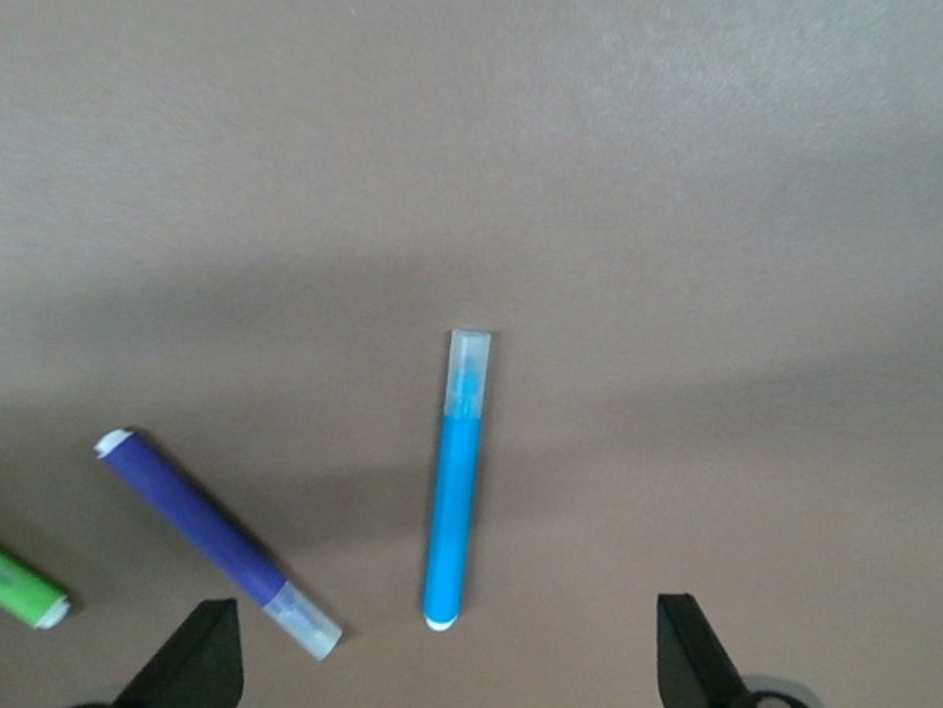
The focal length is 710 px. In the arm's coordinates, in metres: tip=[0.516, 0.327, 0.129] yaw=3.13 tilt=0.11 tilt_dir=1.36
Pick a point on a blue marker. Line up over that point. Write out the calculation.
Blue marker: pixel (459, 482)
Going straight down, the gripper lands at: (472, 426)
Error right in the picture ≈ -0.006 m
Error up in the picture ≈ -0.023 m
Picture right, in the arm's axes = (cos(yaw), sin(yaw)) = (cos(3.13), sin(3.13)) = (-1.000, 0.012)
Picture up, in the arm's axes = (-sin(yaw), cos(yaw)) = (-0.012, -1.000)
Move = error right × picture right + error up × picture up = -0.006 × (-1.000, 0.012) + (-0.023) × (-0.012, -1.000) = (0.006, 0.023) m
Target = tip + move = (0.516, 0.327) + (0.006, 0.023) = (0.522, 0.350) m
Length of the move = √(0.006² + 0.023²) = 0.024 m
Lined up already (within 0.02 m)? 0.024 ≥ 0.02, so no
